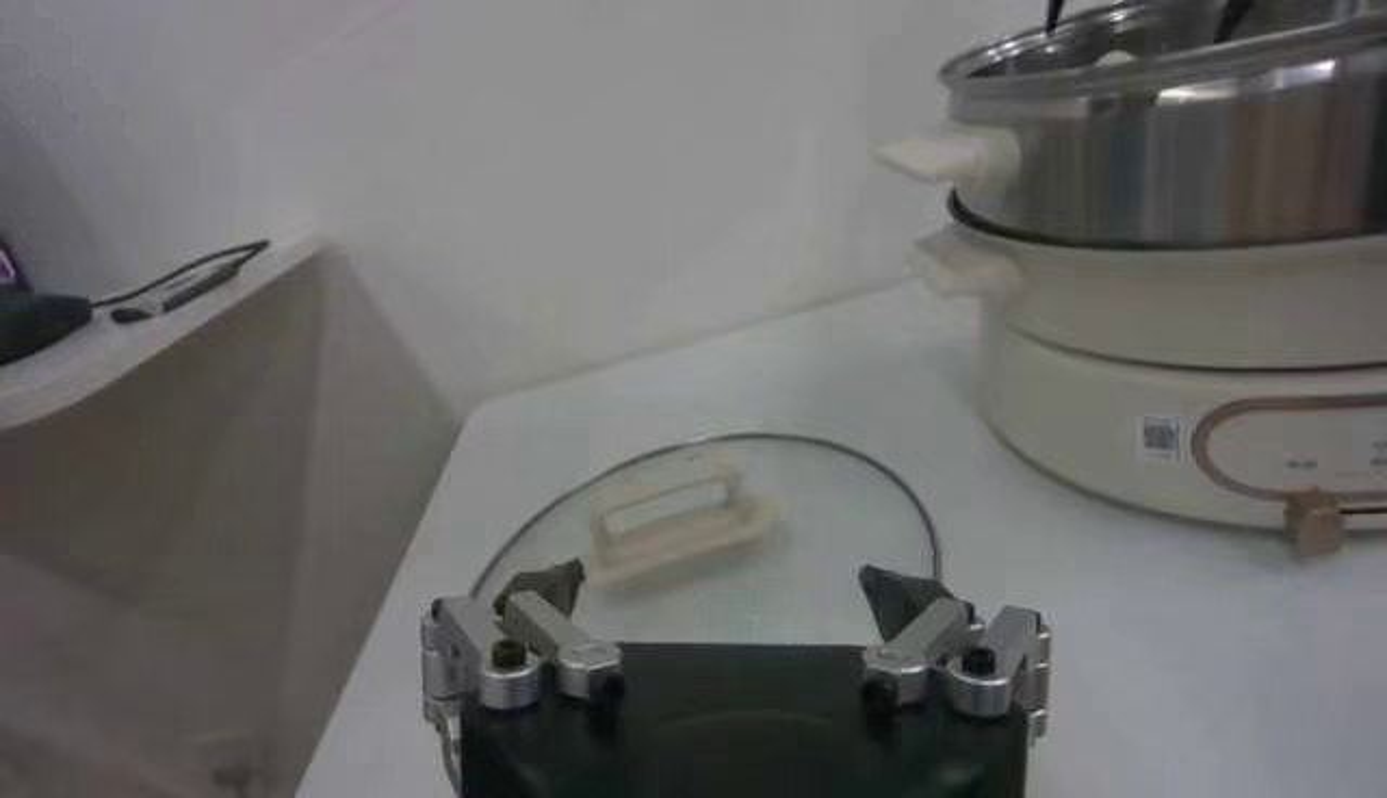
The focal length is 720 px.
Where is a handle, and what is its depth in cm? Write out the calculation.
Position in the image: (961, 267)
Endpoints: (954, 295), (980, 246)
Size in pixels = √((980 − 954)² + (295 − 246)²) = 55 px
Actual size ≈ 3.0 cm
Depth = focal length × actual size / size in pixels = 720 × 3.0 / 55 = 39.3 cm
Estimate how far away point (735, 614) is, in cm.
38.0
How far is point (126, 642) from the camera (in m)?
0.85
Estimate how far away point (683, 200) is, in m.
0.67
